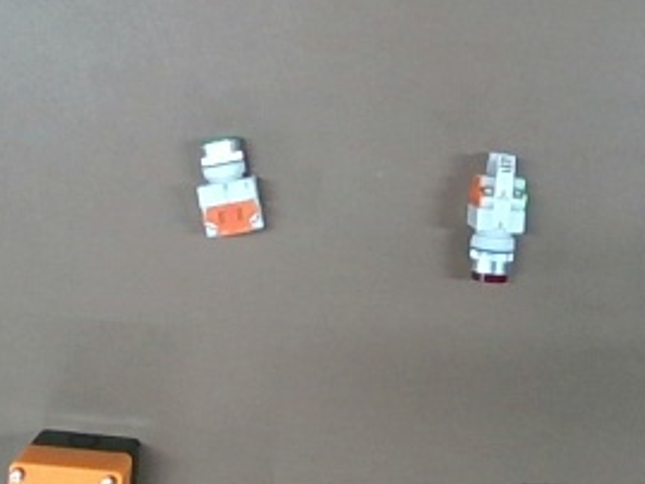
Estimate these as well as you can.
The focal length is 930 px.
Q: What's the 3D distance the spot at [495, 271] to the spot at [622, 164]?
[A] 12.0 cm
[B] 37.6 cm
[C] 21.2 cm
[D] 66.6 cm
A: A
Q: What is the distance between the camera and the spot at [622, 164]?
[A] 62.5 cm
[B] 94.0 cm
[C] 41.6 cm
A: A
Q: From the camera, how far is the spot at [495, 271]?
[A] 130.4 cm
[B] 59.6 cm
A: B
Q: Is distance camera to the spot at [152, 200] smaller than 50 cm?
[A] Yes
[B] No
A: B
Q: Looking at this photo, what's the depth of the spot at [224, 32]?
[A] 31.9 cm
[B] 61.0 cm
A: B
